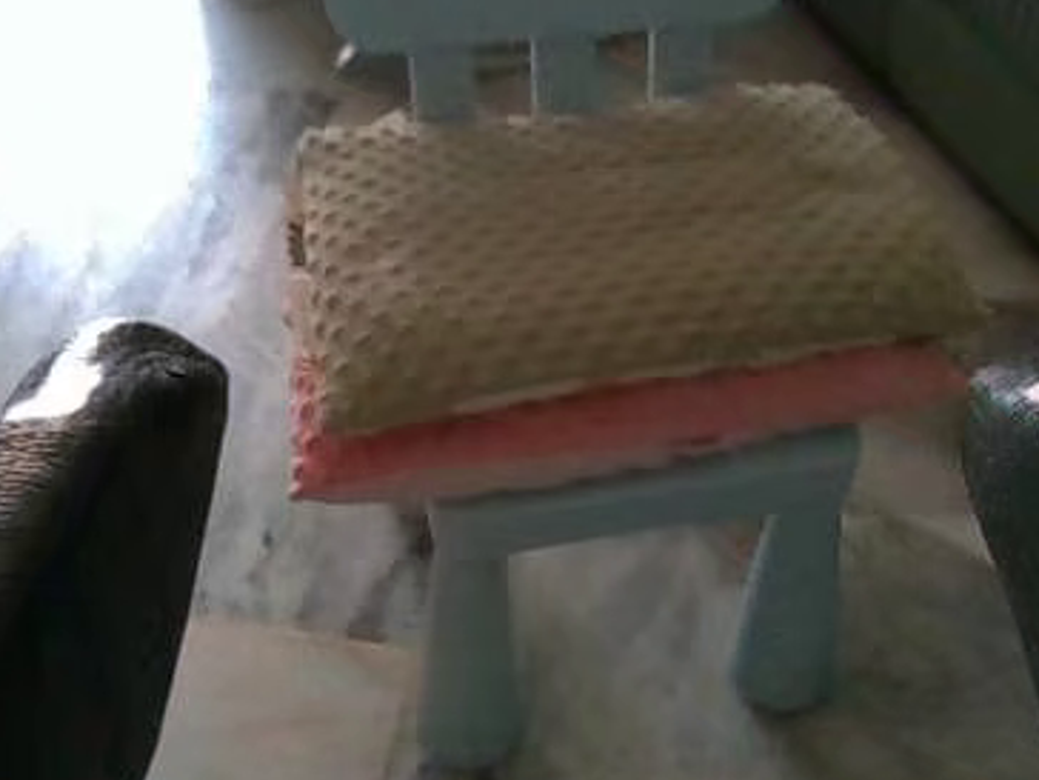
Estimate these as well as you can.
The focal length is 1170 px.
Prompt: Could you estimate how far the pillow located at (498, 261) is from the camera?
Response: 0.733 m.

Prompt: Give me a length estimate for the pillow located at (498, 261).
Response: 0.413 m.

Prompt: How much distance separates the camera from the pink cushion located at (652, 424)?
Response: 0.714 m.

